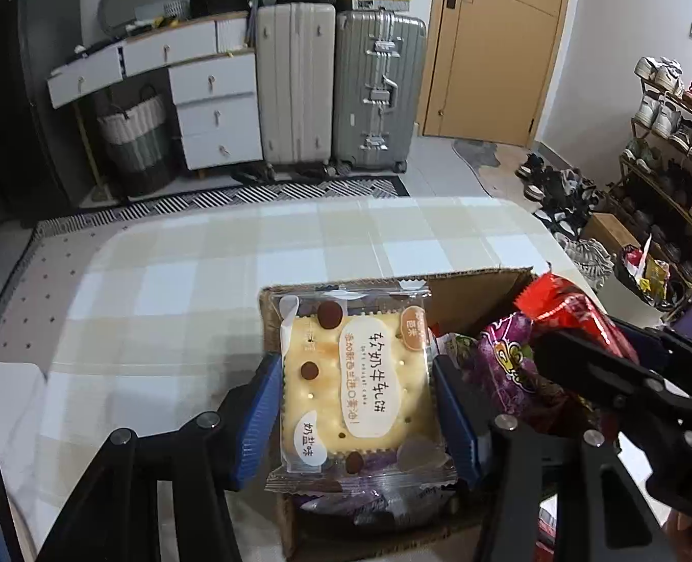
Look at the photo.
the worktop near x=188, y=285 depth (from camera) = 36.3 cm.
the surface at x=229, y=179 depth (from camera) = 155.1 cm.
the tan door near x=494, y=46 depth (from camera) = 152.3 cm.
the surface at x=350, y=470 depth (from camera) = 10.2 cm.
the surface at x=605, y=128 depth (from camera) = 143.0 cm.
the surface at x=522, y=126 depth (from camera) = 204.6 cm.
